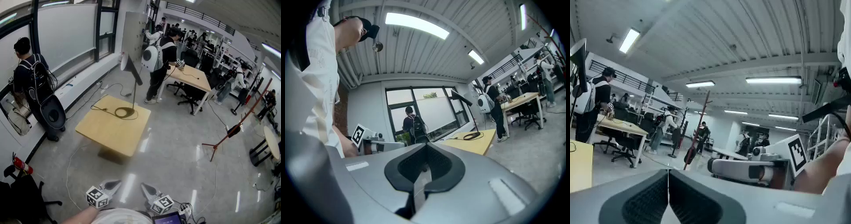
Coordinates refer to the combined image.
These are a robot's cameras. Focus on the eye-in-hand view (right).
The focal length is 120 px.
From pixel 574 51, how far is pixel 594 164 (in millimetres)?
1926

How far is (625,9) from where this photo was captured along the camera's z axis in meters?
1.496

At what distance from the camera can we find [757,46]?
2.338 meters

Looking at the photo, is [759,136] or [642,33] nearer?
[642,33]

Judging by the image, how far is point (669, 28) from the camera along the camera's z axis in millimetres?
2124

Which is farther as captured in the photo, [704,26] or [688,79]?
[688,79]

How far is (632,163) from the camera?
1.944 meters

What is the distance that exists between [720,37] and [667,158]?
344.6 centimetres

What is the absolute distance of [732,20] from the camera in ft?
6.005

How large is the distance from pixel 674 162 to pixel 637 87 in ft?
11.927

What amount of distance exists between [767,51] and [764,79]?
624mm

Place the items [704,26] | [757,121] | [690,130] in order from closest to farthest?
[704,26] → [690,130] → [757,121]

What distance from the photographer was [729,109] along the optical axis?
5.839m

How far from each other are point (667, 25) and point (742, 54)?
1730 millimetres

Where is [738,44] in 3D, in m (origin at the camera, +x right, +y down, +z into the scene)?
(0.639, -1.360, 2.413)

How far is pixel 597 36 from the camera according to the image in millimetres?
2109

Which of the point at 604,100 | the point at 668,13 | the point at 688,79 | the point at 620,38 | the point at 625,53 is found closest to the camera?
the point at 604,100

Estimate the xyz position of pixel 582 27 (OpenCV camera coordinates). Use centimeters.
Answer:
(-326.5, -249.8, 162.7)

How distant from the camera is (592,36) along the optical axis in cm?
210.1

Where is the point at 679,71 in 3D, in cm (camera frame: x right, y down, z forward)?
(-105.0, -145.9, 411.2)

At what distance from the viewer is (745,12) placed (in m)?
1.630

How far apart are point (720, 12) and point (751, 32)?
0.644 meters

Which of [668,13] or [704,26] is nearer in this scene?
[668,13]
